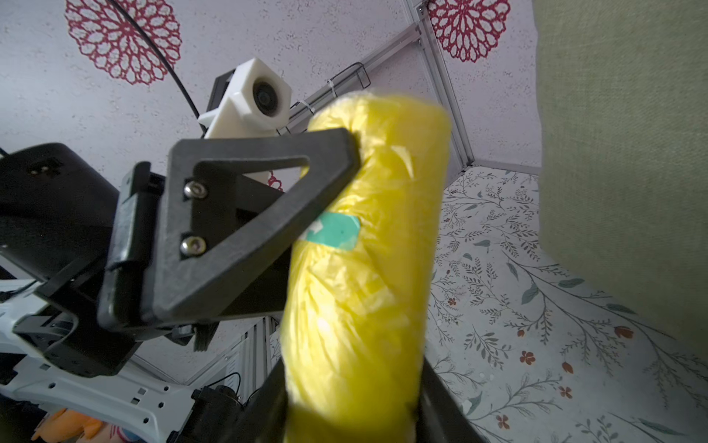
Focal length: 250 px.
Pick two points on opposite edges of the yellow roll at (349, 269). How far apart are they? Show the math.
True size: about 4.4 cm
Edge pixels: (291, 262), (429, 279)
Size in pixels = sqrt((429 - 291)^2 + (279 - 262)^2) = 139 px
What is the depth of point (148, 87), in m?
0.483
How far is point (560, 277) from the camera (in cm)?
37.2
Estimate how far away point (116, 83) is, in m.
0.465
